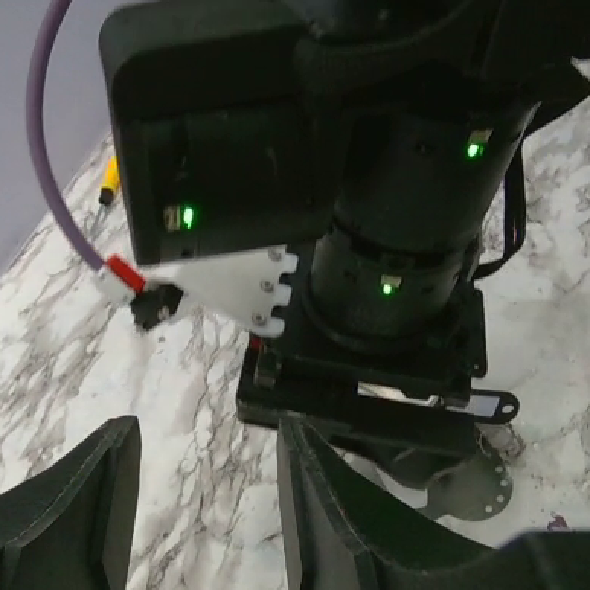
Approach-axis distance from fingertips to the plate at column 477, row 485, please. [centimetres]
about 7.9 centimetres

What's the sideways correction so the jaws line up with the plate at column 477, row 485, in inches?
5.7 inches right

